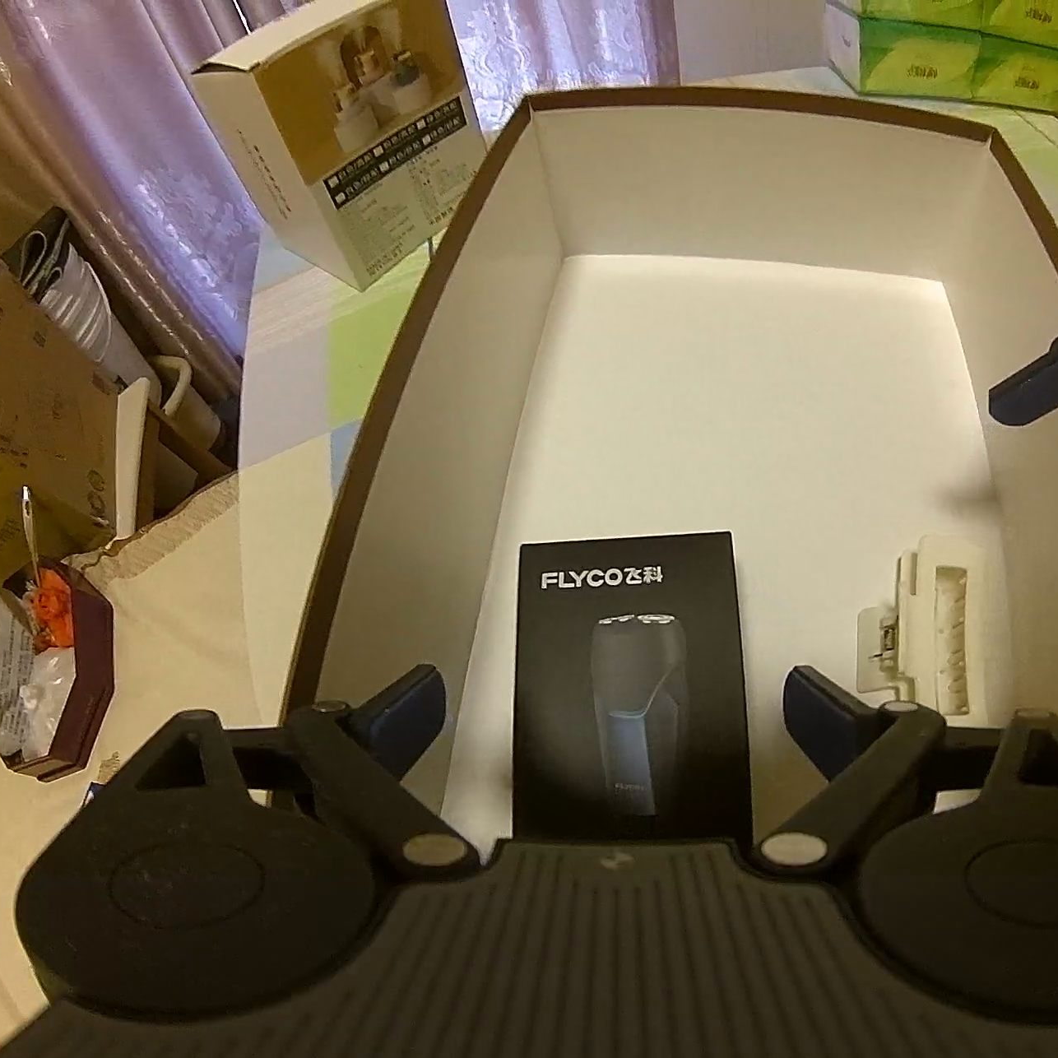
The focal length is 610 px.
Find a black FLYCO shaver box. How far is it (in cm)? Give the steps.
Location: (631, 721)
Edges: (515, 694), (744, 689)
Apparent size = sqrt((744 - 515)^2 + (694 - 689)^2) = 229 px
True size: about 7.9 cm
Distance from the camera = focal length * true size / apparent size = 610 * 7.9 / 229 = 21.0 cm
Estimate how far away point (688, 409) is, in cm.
30.2
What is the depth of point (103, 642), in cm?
58.3
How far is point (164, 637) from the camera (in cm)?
59.6
